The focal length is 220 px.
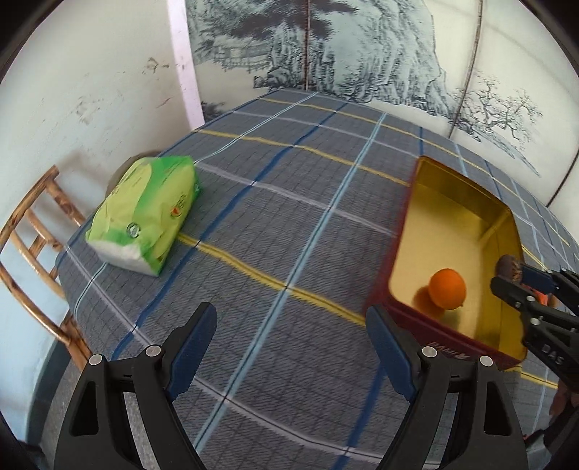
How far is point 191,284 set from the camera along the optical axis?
0.189 m

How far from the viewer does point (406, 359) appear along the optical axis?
2.57 inches

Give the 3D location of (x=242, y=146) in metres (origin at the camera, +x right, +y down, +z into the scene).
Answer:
(-0.078, -0.159, 0.330)

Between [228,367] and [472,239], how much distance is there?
32.4 cm

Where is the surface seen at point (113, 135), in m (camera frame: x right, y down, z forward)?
(-0.660, -0.407, 0.557)

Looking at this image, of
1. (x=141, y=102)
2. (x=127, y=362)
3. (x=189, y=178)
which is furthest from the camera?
(x=141, y=102)

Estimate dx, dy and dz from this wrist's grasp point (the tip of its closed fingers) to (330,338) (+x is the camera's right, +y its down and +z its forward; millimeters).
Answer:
(33, 40, 34)

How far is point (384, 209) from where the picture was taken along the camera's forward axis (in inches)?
9.91

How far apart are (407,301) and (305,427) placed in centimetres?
14.1

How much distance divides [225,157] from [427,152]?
38.3 cm

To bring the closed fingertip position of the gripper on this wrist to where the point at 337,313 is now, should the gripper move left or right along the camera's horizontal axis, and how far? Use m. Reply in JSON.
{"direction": "right", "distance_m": 0.040}

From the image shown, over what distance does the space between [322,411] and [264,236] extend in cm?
17.0

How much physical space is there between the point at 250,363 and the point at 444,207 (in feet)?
1.016

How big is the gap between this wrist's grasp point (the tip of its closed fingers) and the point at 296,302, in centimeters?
5.5

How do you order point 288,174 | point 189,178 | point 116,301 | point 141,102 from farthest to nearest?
point 141,102 > point 288,174 > point 189,178 > point 116,301

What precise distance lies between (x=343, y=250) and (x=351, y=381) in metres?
0.122

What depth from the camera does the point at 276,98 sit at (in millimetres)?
494

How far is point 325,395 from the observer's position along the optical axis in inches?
5.40

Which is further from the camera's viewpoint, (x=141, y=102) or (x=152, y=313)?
(x=141, y=102)

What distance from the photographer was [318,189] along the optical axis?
0.269 metres

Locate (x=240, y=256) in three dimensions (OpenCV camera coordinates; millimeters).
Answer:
(-48, 11, 209)

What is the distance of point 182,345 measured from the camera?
7.1 centimetres

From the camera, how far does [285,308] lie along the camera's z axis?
18.0 centimetres

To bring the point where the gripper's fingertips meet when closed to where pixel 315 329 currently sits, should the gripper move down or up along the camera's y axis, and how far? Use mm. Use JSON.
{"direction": "down", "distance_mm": 33}

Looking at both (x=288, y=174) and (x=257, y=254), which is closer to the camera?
(x=257, y=254)

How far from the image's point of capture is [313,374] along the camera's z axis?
0.485 feet

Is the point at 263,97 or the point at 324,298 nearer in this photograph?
the point at 324,298
